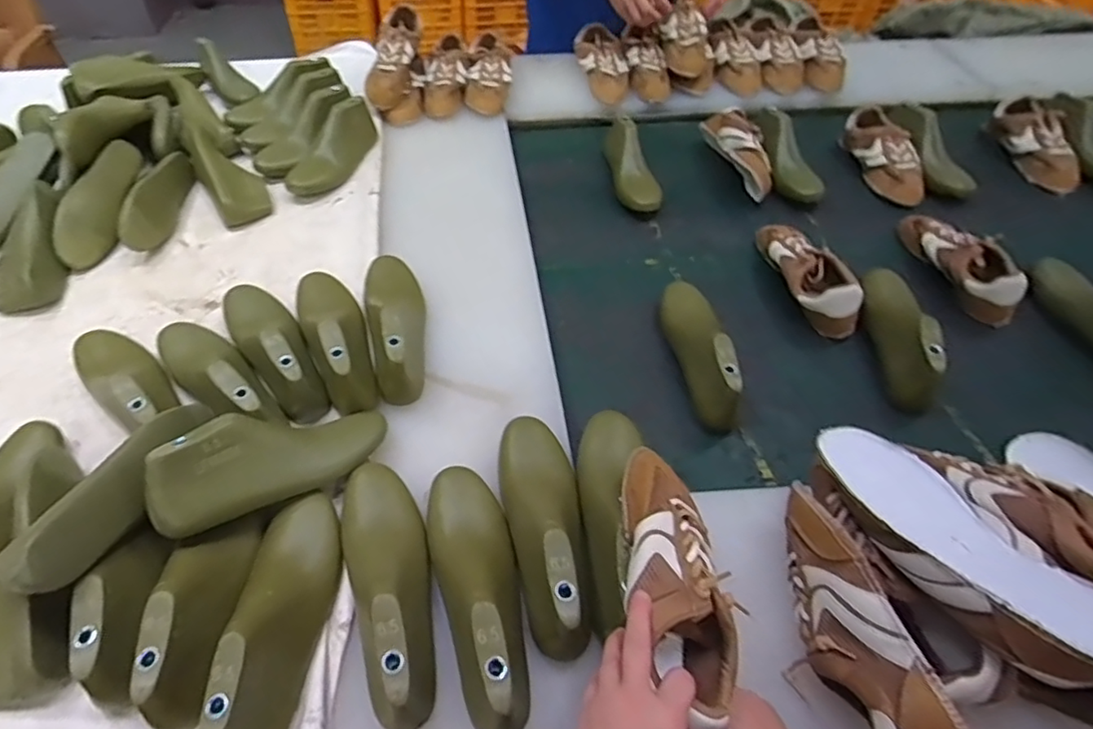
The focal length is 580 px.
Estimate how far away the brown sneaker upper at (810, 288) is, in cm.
87.1
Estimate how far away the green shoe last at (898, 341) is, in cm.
79.8
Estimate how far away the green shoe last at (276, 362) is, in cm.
70.9
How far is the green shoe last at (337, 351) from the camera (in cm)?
71.4
